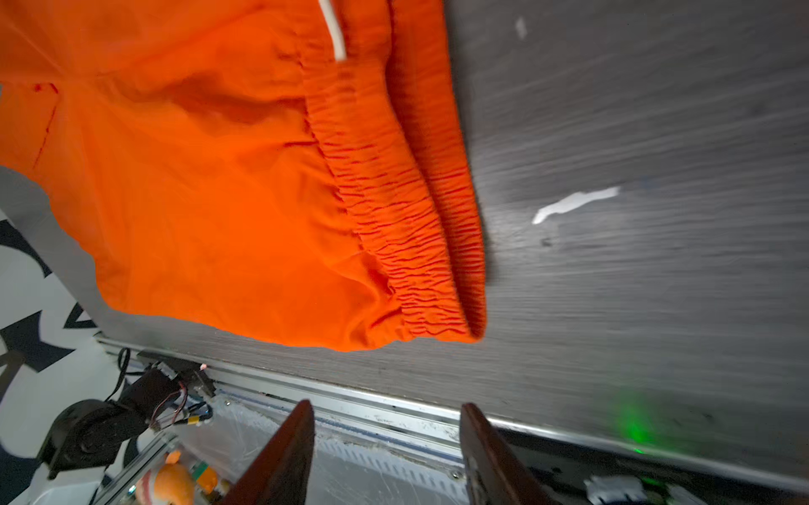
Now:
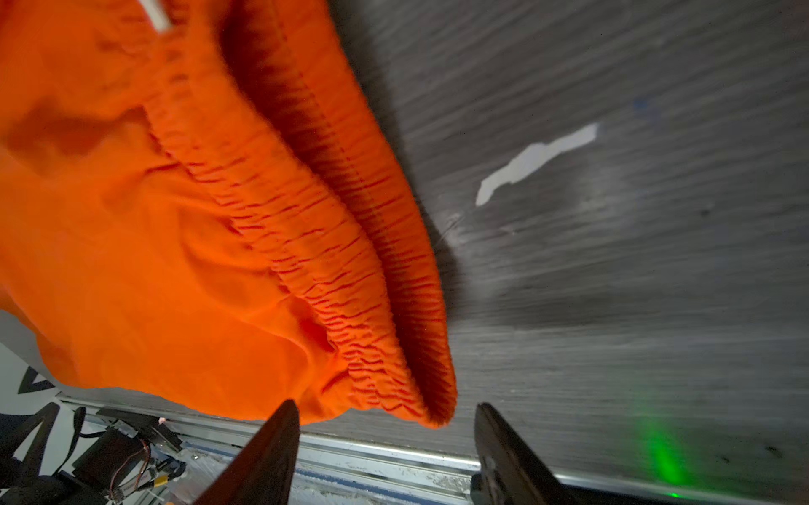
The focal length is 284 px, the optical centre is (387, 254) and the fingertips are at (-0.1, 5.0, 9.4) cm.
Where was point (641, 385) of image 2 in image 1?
[624, 361]
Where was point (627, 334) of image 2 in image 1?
[619, 323]
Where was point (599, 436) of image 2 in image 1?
[589, 400]
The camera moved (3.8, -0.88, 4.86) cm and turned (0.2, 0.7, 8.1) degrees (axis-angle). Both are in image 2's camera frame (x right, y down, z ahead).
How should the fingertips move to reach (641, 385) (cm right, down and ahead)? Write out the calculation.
Match in image 1: (624, 361)
Lens distortion: small
With the camera's turn undone = (624, 361) rotated by (-0.2, -0.7, -8.1) degrees = (631, 327)
Disparity in y = 327 − 385 = -58 px
Pixels from centre = 327 − 254 = 73 px
Depth = (focal length × move down − pixels from centre × move ahead) / disparity = (284 × (-0.88) − 73 × 4.86) / (-58) = (-249.92 − 354.78) / (-58) = -604.7 / (-58) = 10.4 cm
Right of the camera ≈ 9.4 cm
Down from the camera ≈ 4.5 cm
Offset = (right, down, depth) − fingertips = (9.4, 4.5, 10.4) − (-0.1, 5.0, 9.4) = (9.5, -0.5, 1.0) cm
Between the fingers? no
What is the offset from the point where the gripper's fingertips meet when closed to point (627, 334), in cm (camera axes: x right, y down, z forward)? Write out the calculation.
Match in image 1: (619, 323)
Lens distortion: small
With the camera's turn undone = (619, 323) rotated by (-0.2, -0.7, -8.1) degrees = (621, 291)
Disparity in y = 291 − 334 = -43 px
Pixels from centre = 291 − 254 = 37 px
Depth = (focal length × move down − pixels from centre × move ahead) / disparity = (284 × (-0.88) − 37 × 4.86) / (-43) = (-249.92 − 179.82) / (-43) = -429.74 / (-43) = 10.0 cm
Right of the camera ≈ 8.5 cm
Down from the camera ≈ 2.6 cm
Offset = (right, down, depth) − fingertips = (8.5, 2.6, 10.0) − (-0.1, 5.0, 9.4) = (8.6, -2.4, 0.6) cm
Between the fingers? no
